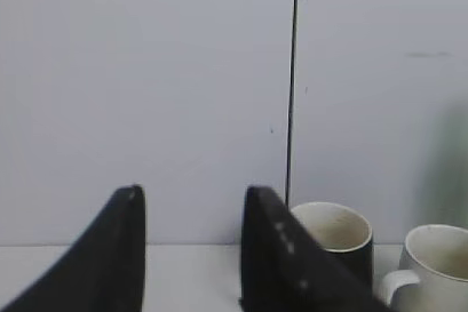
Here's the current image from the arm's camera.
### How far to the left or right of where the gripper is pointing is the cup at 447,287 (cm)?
Right by 21.9 centimetres.

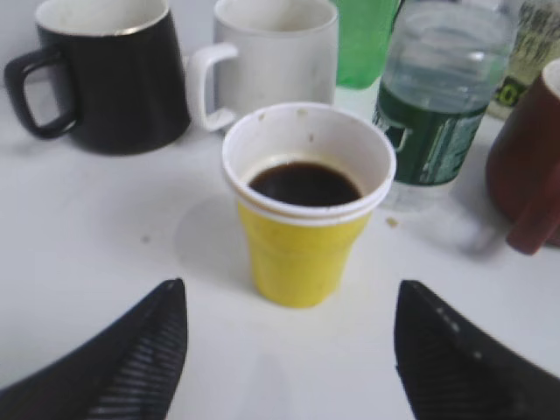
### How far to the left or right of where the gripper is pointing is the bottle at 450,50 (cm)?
Right by 7.6 centimetres.

